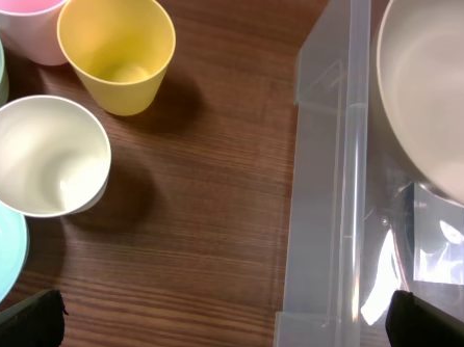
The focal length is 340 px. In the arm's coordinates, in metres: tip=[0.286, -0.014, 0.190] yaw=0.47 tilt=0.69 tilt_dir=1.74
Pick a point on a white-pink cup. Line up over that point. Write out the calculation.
White-pink cup: at (24, 19)
Going straight down, the gripper lands at: (170, 271)
Gap right in the image ≈ -0.109 m
Gap up in the image ≈ 0.166 m
Image right, in the arm's axes = (cos(yaw), sin(yaw)) = (cos(0.47), sin(0.47)) = (0.892, 0.453)
Image up, in the arm's axes = (-sin(yaw), cos(yaw)) = (-0.453, 0.892)
Move = gap right * image right + gap up * image up = -0.109 * (0.892, 0.453) + 0.166 * (-0.453, 0.892) = (-0.172, 0.099) m
New position = tip + move = (0.286, -0.014) + (-0.172, 0.099) = (0.114, 0.085) m
Length of the move = sqrt((-0.172)^2 + 0.099^2) = 0.198 m
Lined up before the move (within 0.02 m)? 0.198 >= 0.02, so no
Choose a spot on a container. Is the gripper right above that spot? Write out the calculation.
Container: at (383, 239)
Going straight down, the gripper lands at: (170, 271)
Gap right in the image ≈ 0.214 m
Gap up in the image ≈ 0.030 m
Image right, in the arm's axes = (cos(yaw), sin(yaw)) = (cos(0.47), sin(0.47)) = (0.892, 0.453)
Image up, in the arm's axes = (-sin(yaw), cos(yaw)) = (-0.453, 0.892)
Move = gap right * image right + gap up * image up = 0.214 * (0.892, 0.453) + 0.030 * (-0.453, 0.892) = (0.177, 0.124) m
New position = tip + move = (0.286, -0.014) + (0.177, 0.124) = (0.463, 0.110) m
Length of the move = sqrt(0.177^2 + 0.124^2) = 0.216 m
Lined up (within 0.02 m)? 0.216 >= 0.02, so no
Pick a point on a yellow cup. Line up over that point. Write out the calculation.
Yellow cup: at (117, 34)
Going straight down, the gripper lands at: (170, 271)
Gap right in the image ≈ -0.054 m
Gap up in the image ≈ 0.190 m
Image right, in the arm's axes = (cos(yaw), sin(yaw)) = (cos(0.47), sin(0.47)) = (0.892, 0.453)
Image up, in the arm's axes = (-sin(yaw), cos(yaw)) = (-0.453, 0.892)
Move = gap right * image right + gap up * image up = -0.054 * (0.892, 0.453) + 0.190 * (-0.453, 0.892) = (-0.134, 0.145) m
New position = tip + move = (0.286, -0.014) + (-0.134, 0.145) = (0.152, 0.131) m
Length of the move = sqrt((-0.134)^2 + 0.145^2) = 0.197 m
Lined up before the move (within 0.02 m)? 0.197 >= 0.02, so no
